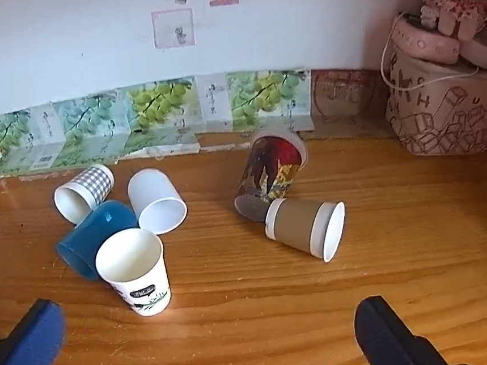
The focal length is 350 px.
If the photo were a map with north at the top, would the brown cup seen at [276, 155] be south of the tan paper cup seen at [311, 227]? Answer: no
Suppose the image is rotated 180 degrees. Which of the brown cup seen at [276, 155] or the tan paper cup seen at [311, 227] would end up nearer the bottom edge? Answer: the brown cup
